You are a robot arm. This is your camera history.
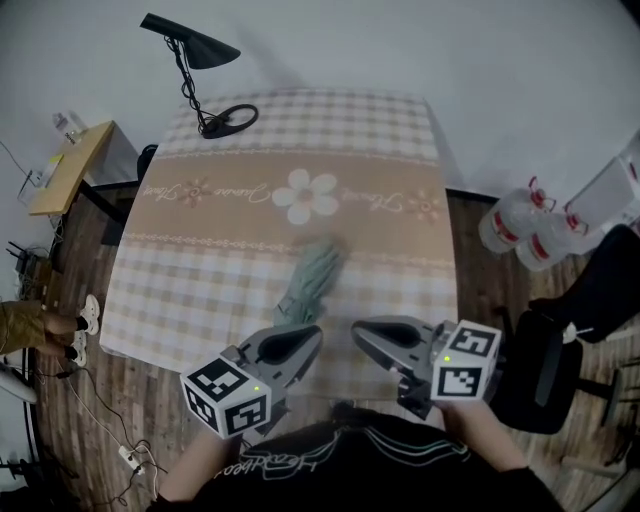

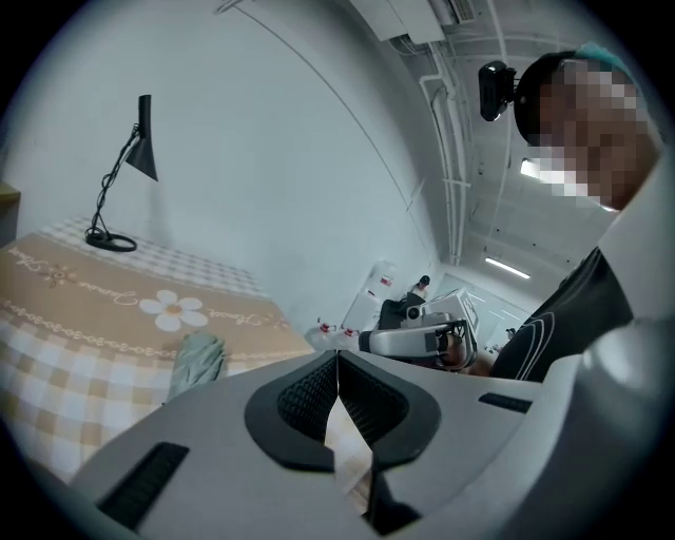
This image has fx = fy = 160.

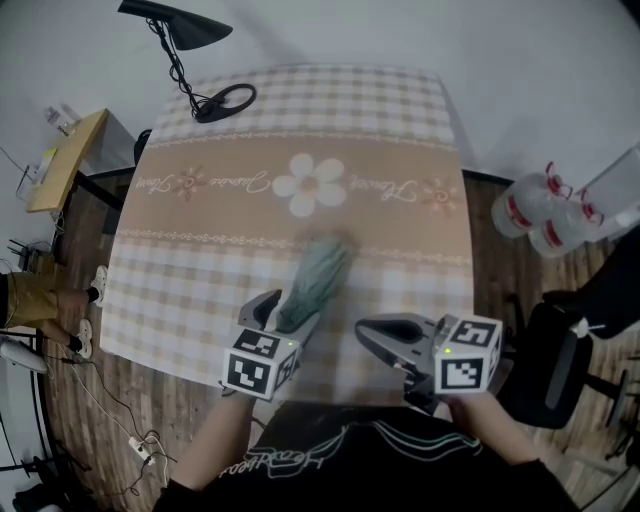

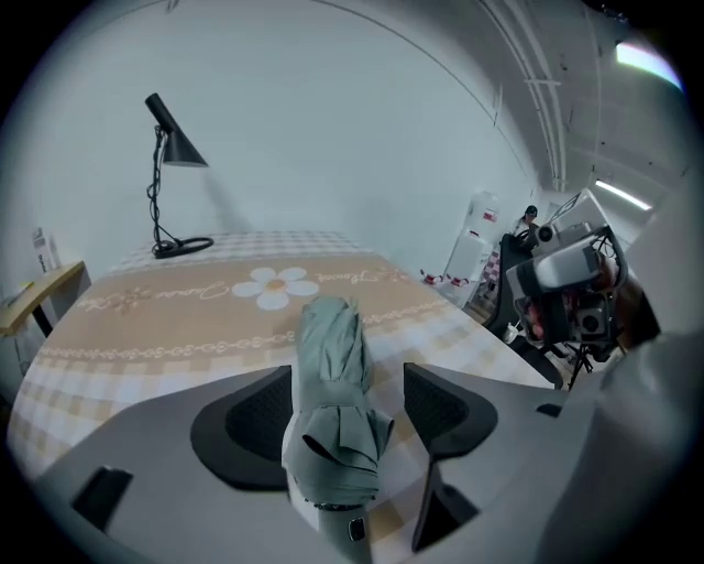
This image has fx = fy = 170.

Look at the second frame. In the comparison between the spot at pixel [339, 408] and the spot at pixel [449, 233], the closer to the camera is the spot at pixel [339, 408].
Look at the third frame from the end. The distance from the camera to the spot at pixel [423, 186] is 1.92m.
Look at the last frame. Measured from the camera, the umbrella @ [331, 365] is 0.12m away.
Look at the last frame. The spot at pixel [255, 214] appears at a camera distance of 0.68m.
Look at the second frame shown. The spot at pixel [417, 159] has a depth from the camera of 1.62m.
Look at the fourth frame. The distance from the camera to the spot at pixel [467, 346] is 0.26m.
